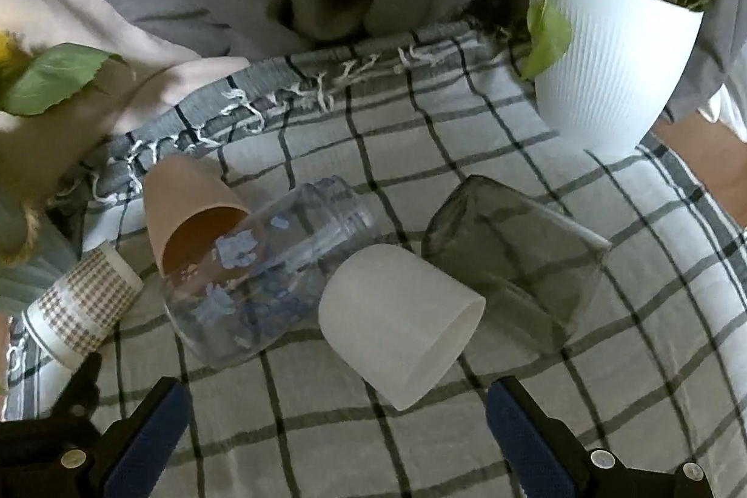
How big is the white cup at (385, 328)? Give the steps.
Physical span ≈ 6.2 cm
Opposite edges: (354, 370), (433, 266)
Span in pixels = √((433 − 354)² + (370 − 266)²) = 131 px
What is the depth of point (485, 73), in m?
0.307
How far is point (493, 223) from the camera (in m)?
0.180
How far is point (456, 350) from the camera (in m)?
0.195
